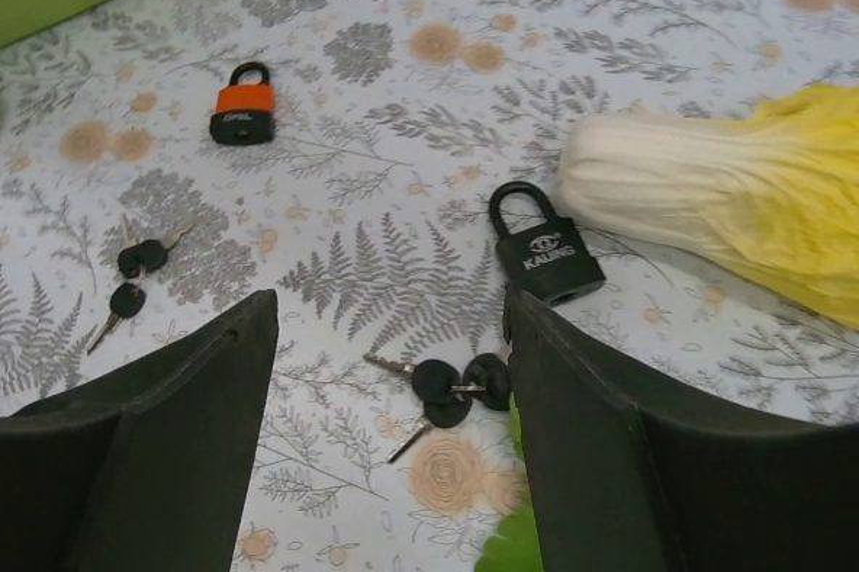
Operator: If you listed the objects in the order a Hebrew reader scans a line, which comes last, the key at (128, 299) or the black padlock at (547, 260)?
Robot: The key
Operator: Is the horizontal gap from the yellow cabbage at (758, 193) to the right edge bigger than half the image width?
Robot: No
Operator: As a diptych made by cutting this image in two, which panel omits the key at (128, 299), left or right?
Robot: Right
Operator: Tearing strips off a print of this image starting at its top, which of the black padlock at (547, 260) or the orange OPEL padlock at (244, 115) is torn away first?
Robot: The orange OPEL padlock
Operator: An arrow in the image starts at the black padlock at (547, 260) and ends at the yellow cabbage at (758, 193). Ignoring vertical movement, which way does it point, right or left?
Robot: Right
